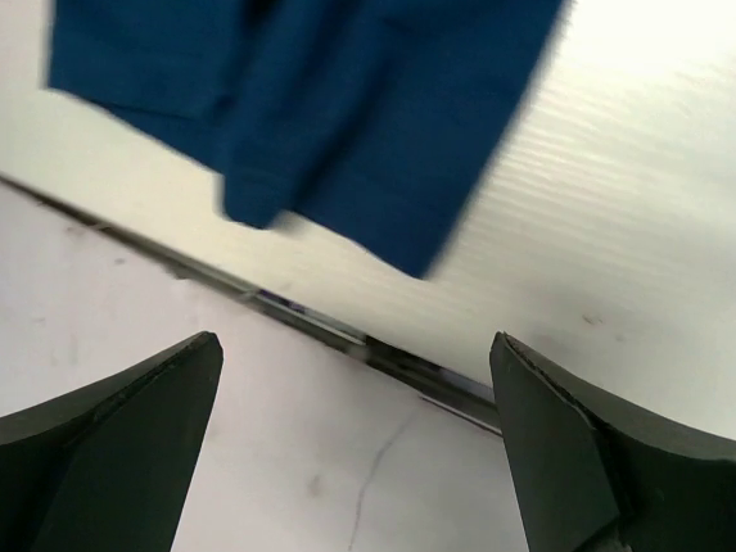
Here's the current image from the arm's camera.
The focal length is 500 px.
the spot at pixel (40, 329) observed depth	29.5 centimeters
lens-to-spot at pixel (279, 274) distance	22.5 centimeters
Euclidean the spot at pixel (433, 27)–the spot at pixel (714, 75)	8.7 centimeters
less depth (the spot at pixel (433, 27) vs the spot at pixel (188, 3))	The spot at pixel (433, 27)
nearer item, the spot at pixel (81, 199) vs the spot at pixel (501, 222)	The spot at pixel (501, 222)
